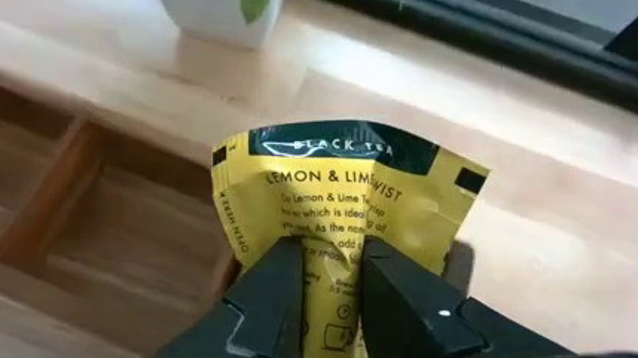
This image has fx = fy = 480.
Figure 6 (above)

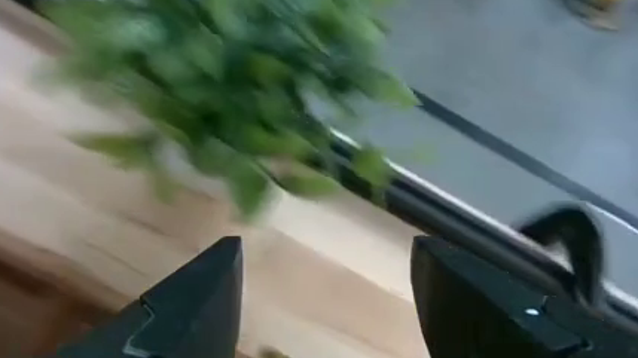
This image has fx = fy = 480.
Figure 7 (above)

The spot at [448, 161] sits 1.589 m from the camera.
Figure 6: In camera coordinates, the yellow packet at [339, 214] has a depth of 0.099 m.
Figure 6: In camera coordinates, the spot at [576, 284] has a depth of 0.245 m.
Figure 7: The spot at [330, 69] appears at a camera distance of 0.213 m.
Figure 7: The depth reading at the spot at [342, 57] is 0.211 m.
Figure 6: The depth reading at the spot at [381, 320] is 0.090 m.
